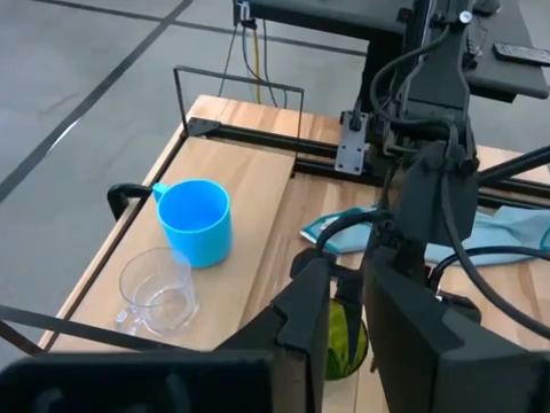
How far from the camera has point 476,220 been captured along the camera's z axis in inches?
24.71

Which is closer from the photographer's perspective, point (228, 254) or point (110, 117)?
point (228, 254)

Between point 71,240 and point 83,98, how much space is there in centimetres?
108.0

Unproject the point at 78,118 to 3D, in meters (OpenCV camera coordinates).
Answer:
(-1.087, -0.488, 2.188)

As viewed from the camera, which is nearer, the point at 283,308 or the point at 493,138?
the point at 283,308

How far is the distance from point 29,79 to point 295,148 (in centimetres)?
235.6

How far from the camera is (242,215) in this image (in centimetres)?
62.8

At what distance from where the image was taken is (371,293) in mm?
94

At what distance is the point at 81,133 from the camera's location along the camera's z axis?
6.902 feet

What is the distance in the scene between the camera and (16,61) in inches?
101.27

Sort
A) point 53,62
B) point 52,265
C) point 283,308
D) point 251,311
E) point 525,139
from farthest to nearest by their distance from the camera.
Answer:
1. point 53,62
2. point 525,139
3. point 52,265
4. point 251,311
5. point 283,308

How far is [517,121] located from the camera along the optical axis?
2.11m

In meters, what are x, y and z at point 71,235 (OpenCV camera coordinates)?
(-0.845, 0.123, 1.642)

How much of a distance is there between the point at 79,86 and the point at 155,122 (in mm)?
613

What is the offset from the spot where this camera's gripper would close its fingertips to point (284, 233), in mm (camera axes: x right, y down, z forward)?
(-3, 27, 539)

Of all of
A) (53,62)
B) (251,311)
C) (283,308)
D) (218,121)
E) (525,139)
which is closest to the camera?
(283,308)

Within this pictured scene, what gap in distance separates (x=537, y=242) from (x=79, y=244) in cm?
161.7

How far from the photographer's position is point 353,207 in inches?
27.37

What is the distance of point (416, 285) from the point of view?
83 millimetres

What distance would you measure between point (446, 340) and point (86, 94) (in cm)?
265.1

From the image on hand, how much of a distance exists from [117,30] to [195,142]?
2679 millimetres

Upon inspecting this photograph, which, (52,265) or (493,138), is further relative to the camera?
(493,138)

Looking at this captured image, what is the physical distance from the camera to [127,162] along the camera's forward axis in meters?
1.96

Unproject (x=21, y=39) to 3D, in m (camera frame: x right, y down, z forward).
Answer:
(-1.745, -1.155, 2.760)

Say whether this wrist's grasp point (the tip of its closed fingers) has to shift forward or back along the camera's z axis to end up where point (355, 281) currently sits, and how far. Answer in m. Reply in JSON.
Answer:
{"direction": "forward", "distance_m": 0.277}

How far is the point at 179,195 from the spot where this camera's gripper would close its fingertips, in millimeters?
448

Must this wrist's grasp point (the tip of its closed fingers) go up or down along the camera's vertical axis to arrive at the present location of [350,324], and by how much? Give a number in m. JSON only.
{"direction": "down", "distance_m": 0.107}
